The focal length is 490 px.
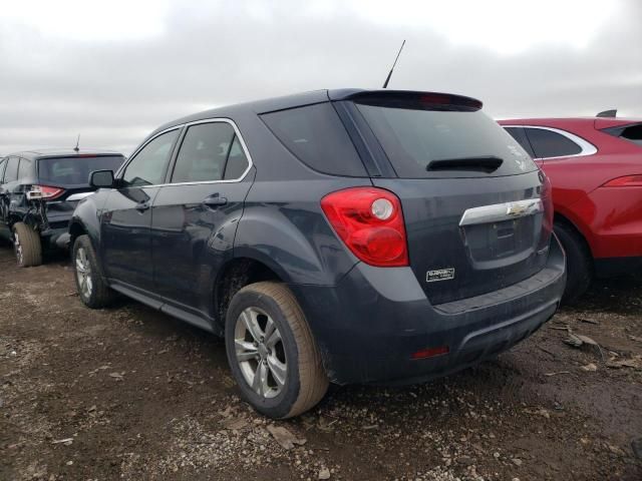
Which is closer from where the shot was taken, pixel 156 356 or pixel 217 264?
pixel 217 264

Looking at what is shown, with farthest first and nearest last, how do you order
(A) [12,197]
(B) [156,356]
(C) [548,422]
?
(A) [12,197] > (B) [156,356] > (C) [548,422]

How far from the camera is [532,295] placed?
7.75 feet

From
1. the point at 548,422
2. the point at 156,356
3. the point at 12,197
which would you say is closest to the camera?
the point at 548,422

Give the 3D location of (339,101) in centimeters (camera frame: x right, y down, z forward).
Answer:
(9, -65, 231)

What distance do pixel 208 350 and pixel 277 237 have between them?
1.60m

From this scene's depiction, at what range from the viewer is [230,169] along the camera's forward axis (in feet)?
8.98

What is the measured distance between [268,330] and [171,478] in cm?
77

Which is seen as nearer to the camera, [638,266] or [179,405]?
[179,405]

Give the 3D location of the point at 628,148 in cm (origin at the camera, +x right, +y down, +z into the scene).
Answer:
(229, -68, 367)

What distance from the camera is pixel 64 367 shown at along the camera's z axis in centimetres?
332

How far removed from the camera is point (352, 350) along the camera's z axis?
2078 millimetres

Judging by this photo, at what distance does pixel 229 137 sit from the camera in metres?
2.83

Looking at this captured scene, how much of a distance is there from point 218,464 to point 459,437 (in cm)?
114

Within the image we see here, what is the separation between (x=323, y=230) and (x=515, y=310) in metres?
0.97

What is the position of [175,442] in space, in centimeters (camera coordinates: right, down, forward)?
(-71, 98, 238)

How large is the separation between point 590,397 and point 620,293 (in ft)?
6.88

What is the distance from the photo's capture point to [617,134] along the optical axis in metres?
3.78

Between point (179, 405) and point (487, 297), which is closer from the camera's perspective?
point (487, 297)

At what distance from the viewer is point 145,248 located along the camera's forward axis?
337 cm

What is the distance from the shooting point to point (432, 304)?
81.0 inches

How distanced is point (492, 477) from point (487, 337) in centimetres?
58

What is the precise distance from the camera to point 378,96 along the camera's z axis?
2.39 m
